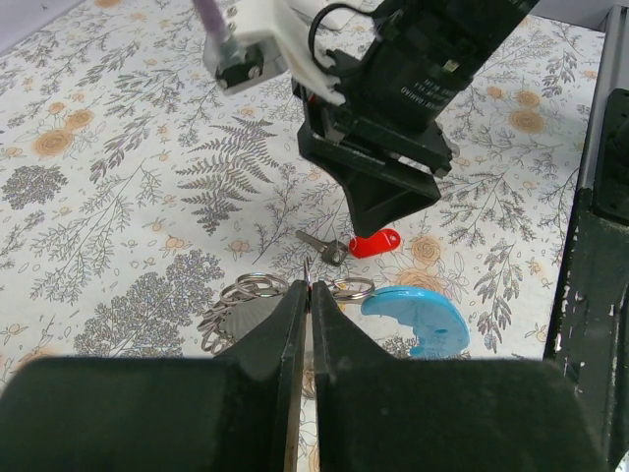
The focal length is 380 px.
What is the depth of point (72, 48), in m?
0.498
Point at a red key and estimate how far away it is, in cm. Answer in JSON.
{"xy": [385, 240], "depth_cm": 34.2}
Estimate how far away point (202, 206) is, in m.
0.366
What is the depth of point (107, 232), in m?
0.351
